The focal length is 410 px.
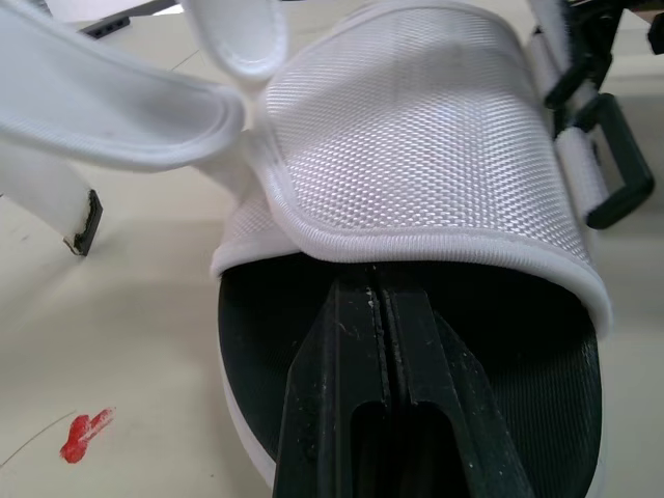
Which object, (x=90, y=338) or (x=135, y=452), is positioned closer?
(x=135, y=452)

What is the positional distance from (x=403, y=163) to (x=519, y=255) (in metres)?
0.03

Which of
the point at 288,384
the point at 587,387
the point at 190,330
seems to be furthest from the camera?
the point at 190,330

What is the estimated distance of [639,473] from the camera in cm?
7.5

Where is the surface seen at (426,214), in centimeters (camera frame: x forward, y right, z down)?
(7.6, 1.7, -0.7)

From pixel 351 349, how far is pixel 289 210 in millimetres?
35

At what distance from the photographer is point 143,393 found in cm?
10.4

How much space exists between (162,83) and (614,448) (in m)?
0.12

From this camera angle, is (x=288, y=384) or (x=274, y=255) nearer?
(x=288, y=384)

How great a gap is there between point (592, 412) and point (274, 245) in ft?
0.25

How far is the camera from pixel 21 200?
0.13m

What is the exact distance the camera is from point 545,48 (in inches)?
4.42

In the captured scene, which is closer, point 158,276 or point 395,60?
point 395,60

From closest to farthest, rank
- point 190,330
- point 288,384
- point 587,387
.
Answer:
point 288,384 → point 587,387 → point 190,330

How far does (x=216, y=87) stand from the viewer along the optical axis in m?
0.10

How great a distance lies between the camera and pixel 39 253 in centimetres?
15.7

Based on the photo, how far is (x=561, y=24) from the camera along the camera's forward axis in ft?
0.36

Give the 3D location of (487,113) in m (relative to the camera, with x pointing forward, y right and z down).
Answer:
(0.094, 0.036, -0.032)

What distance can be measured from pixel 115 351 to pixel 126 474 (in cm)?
3.8

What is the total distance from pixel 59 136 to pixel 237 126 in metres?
0.04

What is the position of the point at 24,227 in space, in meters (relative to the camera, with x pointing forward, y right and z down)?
(0.173, -0.133, -0.009)

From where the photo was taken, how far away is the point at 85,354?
4.60 inches

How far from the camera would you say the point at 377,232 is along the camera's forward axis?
0.07 metres
